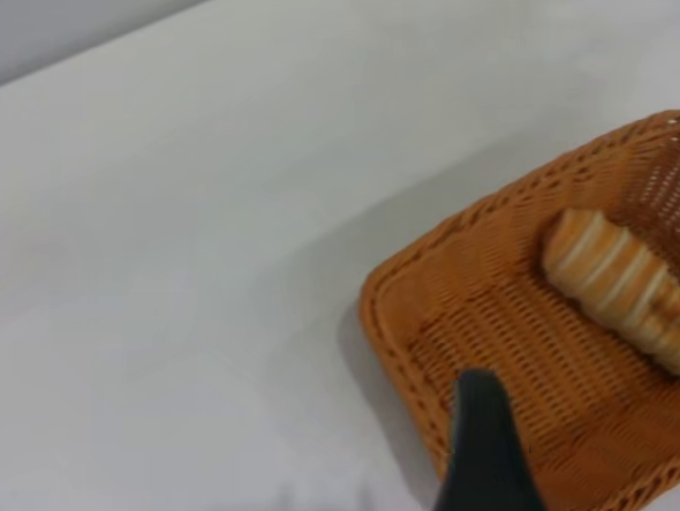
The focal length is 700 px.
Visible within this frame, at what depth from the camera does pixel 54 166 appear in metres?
0.558

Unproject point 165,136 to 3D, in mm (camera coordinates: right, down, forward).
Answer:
(-140, -96, 573)

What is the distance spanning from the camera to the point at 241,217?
0.554 meters

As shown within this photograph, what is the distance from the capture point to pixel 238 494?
484 millimetres

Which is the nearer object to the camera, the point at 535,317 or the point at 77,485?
the point at 77,485

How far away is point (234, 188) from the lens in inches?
22.10

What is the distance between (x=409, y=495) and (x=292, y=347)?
1.432 feet

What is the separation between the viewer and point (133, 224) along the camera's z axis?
1.791 ft

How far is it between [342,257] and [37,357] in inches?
9.08

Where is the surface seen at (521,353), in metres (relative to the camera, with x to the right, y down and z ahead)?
(0.133, 0.072, 0.515)

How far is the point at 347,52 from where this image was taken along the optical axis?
61.0cm

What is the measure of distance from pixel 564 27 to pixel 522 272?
0.801 ft

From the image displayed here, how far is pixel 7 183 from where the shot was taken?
55.1cm

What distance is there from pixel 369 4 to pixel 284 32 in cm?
8.1

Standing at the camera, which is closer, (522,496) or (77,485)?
(522,496)

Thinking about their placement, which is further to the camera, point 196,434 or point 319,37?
point 319,37

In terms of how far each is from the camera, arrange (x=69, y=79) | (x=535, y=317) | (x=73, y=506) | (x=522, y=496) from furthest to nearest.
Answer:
(x=69, y=79) > (x=535, y=317) > (x=73, y=506) > (x=522, y=496)

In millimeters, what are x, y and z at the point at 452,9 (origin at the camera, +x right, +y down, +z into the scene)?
(100, -219, 631)

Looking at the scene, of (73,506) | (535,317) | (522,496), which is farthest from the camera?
(535,317)

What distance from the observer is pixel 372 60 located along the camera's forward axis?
0.609 metres

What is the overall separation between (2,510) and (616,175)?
48.2 cm

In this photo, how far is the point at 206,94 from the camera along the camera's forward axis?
58.9 centimetres

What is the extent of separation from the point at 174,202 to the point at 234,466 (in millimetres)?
206
